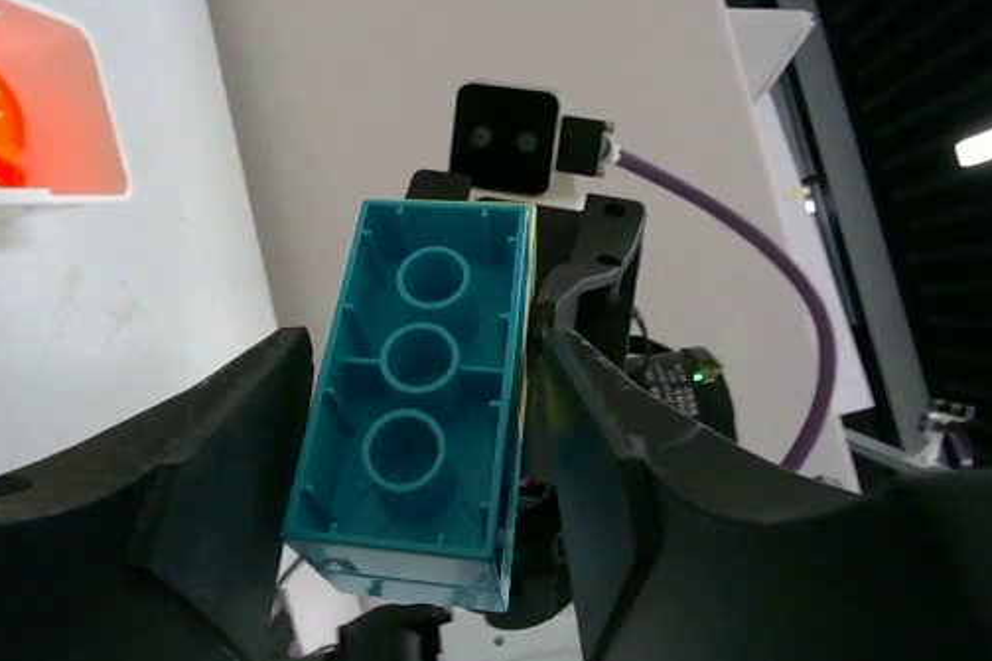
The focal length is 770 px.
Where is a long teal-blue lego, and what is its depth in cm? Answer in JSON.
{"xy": [399, 506], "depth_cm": 11.2}
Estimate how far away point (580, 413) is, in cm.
11.0
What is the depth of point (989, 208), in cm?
306.6
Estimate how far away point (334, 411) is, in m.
0.12
